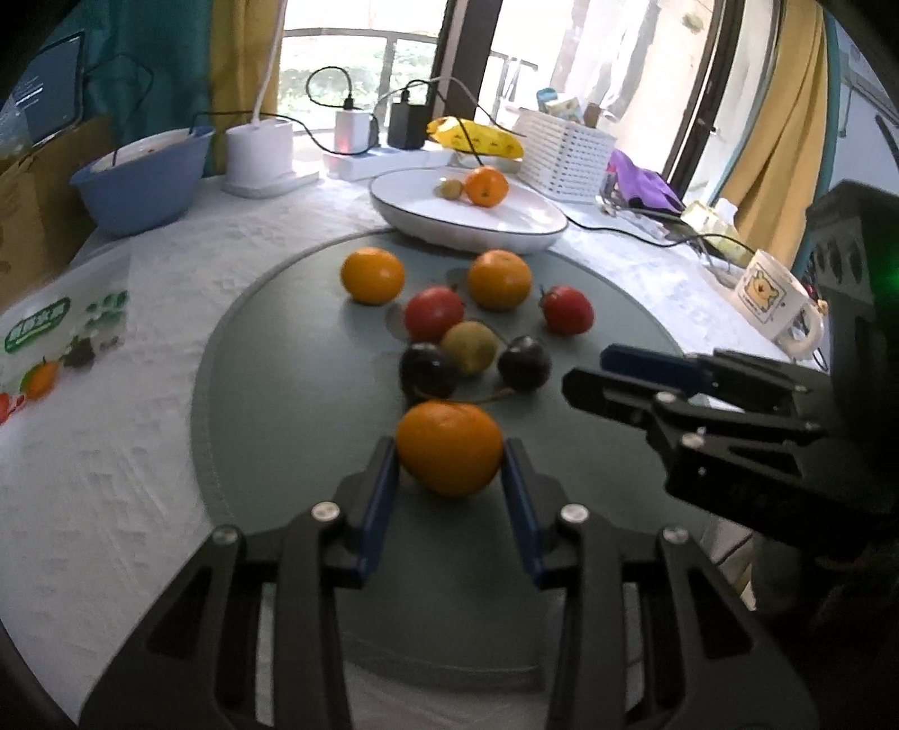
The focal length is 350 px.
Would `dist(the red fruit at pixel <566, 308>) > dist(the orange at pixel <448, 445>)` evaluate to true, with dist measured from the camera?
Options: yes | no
yes
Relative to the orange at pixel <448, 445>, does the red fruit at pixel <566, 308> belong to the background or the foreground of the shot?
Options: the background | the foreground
the background
